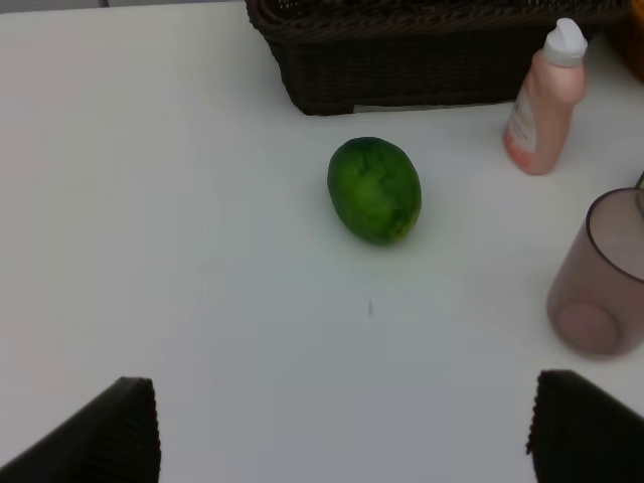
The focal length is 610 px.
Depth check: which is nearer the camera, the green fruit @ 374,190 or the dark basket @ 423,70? green fruit
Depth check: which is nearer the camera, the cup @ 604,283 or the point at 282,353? cup @ 604,283
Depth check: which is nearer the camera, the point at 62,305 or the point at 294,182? point at 62,305
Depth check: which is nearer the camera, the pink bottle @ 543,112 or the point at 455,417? point at 455,417
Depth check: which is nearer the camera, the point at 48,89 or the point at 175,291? point at 175,291
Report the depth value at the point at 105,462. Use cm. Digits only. 9.7
